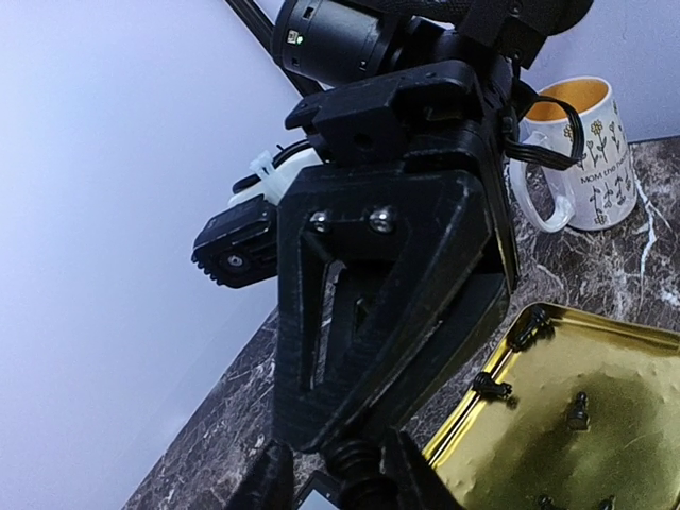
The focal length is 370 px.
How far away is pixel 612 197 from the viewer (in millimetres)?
243

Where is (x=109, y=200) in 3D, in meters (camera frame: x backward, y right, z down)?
(-0.446, -0.312, -0.079)

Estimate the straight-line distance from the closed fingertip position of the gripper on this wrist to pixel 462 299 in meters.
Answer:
0.058

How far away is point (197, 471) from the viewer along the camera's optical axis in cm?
36.9

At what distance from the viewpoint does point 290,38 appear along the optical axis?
156mm

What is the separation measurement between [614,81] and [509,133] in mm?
389

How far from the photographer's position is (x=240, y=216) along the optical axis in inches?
6.33

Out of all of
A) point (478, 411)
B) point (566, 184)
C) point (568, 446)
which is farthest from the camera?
point (566, 184)

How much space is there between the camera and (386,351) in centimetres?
8.0

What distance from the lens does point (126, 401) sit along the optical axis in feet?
1.456

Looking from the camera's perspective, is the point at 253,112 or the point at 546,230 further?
the point at 253,112

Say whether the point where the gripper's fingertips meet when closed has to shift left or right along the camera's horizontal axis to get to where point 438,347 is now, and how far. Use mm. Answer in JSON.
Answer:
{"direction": "right", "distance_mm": 30}

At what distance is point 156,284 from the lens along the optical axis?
0.485m

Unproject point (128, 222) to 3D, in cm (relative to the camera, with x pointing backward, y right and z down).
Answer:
(-46.2, -28.8, -4.8)

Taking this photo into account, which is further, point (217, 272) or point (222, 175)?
point (222, 175)

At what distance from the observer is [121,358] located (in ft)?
1.464

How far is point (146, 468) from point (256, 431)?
0.252 metres

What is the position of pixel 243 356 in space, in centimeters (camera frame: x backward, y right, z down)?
(-50.6, -12.7, 14.5)

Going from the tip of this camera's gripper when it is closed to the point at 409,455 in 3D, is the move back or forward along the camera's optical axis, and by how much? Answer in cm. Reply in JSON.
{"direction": "back", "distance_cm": 1.7}

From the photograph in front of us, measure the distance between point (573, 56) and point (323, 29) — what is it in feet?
1.291

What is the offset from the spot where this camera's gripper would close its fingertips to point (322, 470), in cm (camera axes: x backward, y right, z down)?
(-18.7, -1.0, 13.2)

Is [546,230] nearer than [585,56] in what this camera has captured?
Yes

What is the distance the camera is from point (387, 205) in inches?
3.69

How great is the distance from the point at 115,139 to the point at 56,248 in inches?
6.92

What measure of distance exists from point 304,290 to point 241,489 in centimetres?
5.6

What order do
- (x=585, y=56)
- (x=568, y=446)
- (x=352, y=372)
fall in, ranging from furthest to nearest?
(x=585, y=56), (x=568, y=446), (x=352, y=372)

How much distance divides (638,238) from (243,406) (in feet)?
1.509
